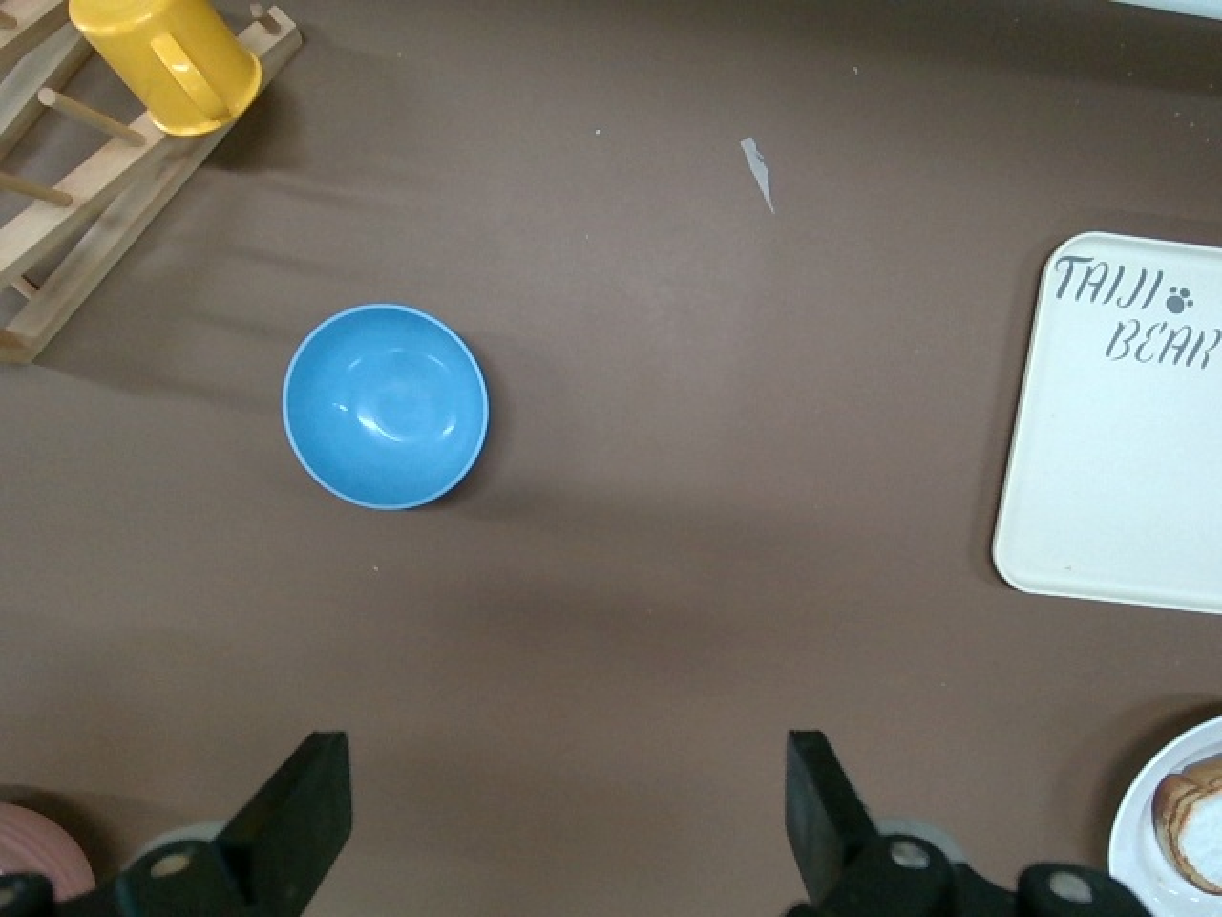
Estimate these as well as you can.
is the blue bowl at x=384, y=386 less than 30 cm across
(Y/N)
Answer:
Y.
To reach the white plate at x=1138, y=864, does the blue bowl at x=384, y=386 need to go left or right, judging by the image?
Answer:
right
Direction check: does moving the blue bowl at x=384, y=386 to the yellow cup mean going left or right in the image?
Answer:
left
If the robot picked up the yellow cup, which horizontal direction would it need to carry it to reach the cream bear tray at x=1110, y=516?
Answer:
right
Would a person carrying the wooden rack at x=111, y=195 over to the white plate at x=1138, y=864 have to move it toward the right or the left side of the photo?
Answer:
right
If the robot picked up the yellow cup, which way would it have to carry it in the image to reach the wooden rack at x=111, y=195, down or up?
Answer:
down
